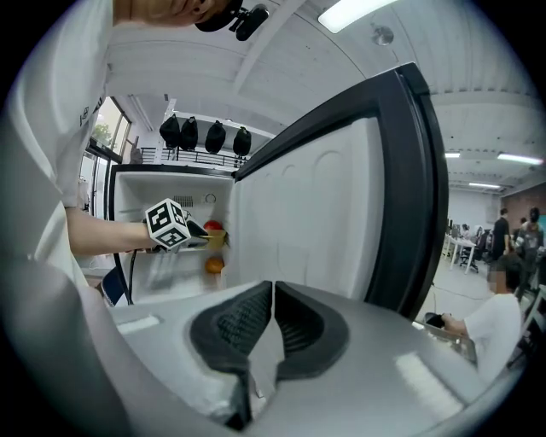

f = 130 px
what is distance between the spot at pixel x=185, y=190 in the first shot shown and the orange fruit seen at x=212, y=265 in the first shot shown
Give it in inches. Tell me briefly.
Best guess: 13.9 in.
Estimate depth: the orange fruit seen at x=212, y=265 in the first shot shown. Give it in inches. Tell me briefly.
About 21.2 in.
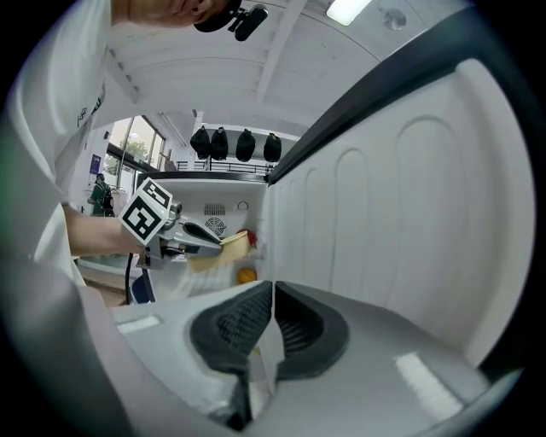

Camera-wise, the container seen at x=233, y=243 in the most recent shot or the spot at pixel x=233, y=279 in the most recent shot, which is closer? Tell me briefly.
the container seen at x=233, y=243 in the most recent shot
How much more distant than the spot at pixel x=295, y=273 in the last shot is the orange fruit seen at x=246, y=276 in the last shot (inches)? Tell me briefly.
By about 12.4 in.
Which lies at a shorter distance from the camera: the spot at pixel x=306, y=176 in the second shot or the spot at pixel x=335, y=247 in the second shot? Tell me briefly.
The spot at pixel x=335, y=247 in the second shot sits closer.
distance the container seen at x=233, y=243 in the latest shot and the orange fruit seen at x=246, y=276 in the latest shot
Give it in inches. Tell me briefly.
Somewhere around 12.8 in.
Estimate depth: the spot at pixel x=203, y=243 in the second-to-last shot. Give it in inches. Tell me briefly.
The depth is 14.4 in.
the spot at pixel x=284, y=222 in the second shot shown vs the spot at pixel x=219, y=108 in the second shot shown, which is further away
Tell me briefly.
The spot at pixel x=219, y=108 in the second shot shown is the more distant one.
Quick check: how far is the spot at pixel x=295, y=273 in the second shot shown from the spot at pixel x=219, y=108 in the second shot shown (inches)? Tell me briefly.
85.5 in
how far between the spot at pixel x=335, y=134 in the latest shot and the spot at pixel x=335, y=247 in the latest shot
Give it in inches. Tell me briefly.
Just about 4.5 in.
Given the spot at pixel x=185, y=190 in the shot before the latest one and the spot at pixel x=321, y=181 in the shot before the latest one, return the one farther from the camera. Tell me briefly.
The spot at pixel x=185, y=190 in the shot before the latest one.
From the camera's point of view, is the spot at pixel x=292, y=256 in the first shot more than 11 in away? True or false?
False.
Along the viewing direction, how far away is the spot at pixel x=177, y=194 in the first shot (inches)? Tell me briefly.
About 18.6 in from the camera.
